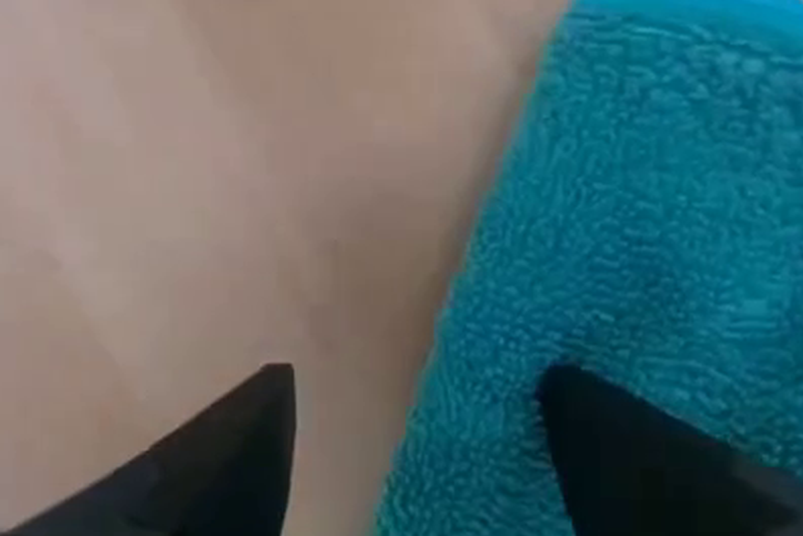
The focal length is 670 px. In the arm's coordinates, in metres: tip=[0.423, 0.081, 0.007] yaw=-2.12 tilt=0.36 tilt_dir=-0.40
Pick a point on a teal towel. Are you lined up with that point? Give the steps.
Teal towel: at (741, 220)
Where the gripper would land: (438, 388)
Error right in the picture ≈ 0.051 m
Error up in the picture ≈ 0.029 m
Picture right, in the arm's axes = (cos(yaw), sin(yaw)) = (cos(-2.12), sin(-2.12)) = (-0.522, -0.853)
Picture up, in the arm's axes = (-sin(yaw), cos(yaw)) = (0.853, -0.522)
Move = error right × picture right + error up × picture up = 0.051 × (-0.522, -0.853) + 0.029 × (0.853, -0.522) = (-0.002, -0.059) m
Target = tip + move = (0.423, 0.081) + (-0.002, -0.059) = (0.421, 0.022) m
Length of the move = √((-0.002)² + (-0.059)²) = 0.059 m
Lined up (within 0.02 m)? 0.059 ≥ 0.02, so no
